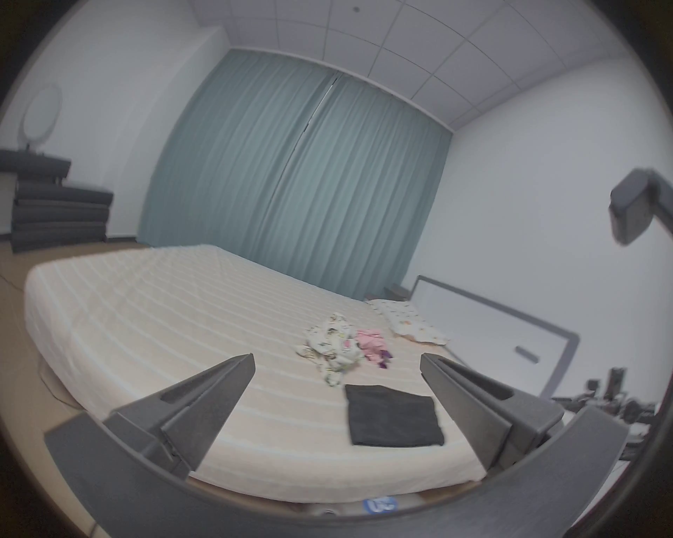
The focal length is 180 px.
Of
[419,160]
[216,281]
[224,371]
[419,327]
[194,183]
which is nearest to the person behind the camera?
[224,371]

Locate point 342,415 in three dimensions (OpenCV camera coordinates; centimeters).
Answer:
(1.8, 36.6, 37.7)

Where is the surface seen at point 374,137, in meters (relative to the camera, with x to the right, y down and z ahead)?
(0.441, -1.482, 1.747)

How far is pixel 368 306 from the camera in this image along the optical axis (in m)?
1.617

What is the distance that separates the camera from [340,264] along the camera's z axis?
6.340ft

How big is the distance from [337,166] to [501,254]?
166.3 cm

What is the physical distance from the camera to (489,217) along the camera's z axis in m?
1.105

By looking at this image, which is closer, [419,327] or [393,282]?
[419,327]

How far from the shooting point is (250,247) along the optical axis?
5.810ft

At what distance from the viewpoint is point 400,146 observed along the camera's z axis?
5.912 feet

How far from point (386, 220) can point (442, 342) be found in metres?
1.348

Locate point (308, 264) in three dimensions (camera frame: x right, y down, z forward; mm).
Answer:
(-280, -47, 1880)

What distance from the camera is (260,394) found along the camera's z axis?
0.354 metres

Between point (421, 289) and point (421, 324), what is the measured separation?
0.525 m

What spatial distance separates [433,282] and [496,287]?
0.605 metres

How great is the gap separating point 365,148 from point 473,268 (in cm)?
161.0

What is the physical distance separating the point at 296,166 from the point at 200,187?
3.553 feet

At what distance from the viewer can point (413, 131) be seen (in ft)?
5.863

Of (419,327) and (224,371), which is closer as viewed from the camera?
(224,371)

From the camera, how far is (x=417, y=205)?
194.9 centimetres

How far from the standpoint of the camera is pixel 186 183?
1553mm

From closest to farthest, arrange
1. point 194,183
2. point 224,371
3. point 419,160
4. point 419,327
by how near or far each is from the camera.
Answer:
point 224,371, point 419,327, point 194,183, point 419,160

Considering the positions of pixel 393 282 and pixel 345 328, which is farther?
pixel 393 282
